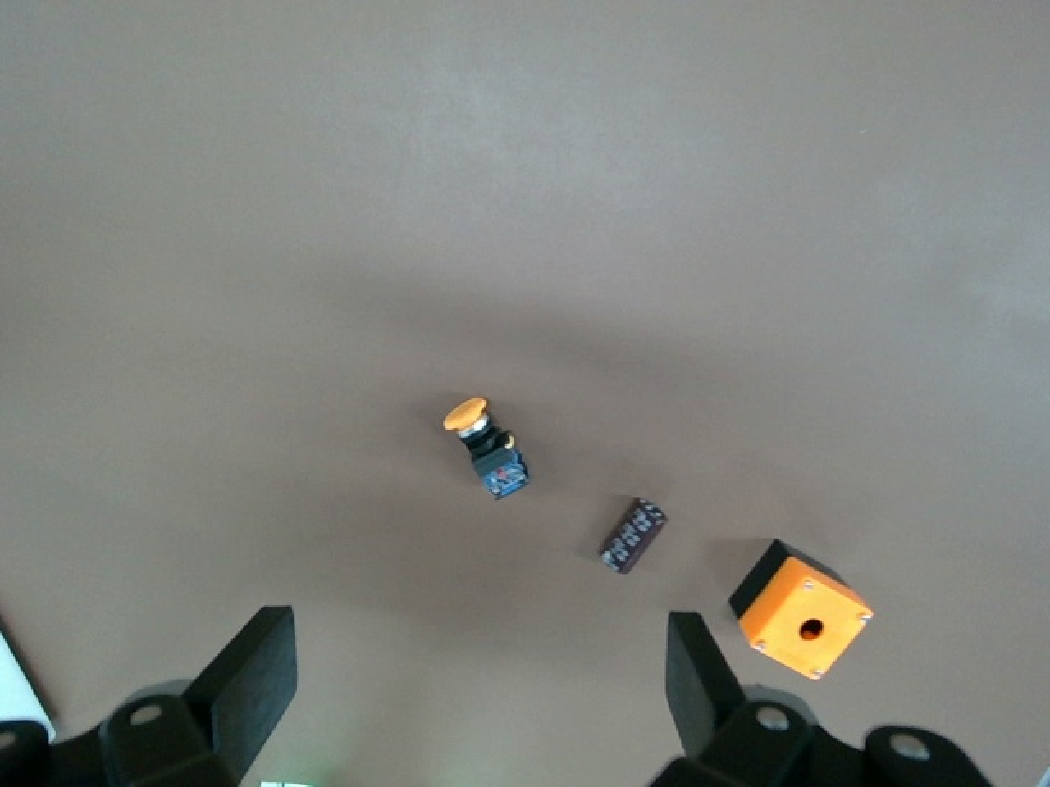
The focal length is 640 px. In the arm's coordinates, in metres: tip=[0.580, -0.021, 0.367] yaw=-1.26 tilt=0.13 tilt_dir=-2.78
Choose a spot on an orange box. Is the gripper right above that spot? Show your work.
Orange box: at (799, 615)
Going straight down, the gripper lands at: (507, 359)
Error right in the picture ≈ 0.236 m
Error up in the picture ≈ -0.207 m
Picture right, in the arm's axes = (cos(yaw), sin(yaw)) = (cos(-1.26), sin(-1.26)) = (0.306, -0.952)
Picture up, in the arm's axes = (-sin(yaw), cos(yaw)) = (0.952, 0.306)
Move = error right × picture right + error up × picture up = 0.236 × (0.306, -0.952) + (-0.207) × (0.952, 0.306) = (-0.125, -0.288) m
Goal = tip + move = (0.580, -0.021) + (-0.125, -0.288) = (0.455, -0.309) m
Distance to move = √((-0.125)² + (-0.288)²) = 0.314 m
Lined up (within 0.02 m)? 0.314 ≥ 0.02, so no
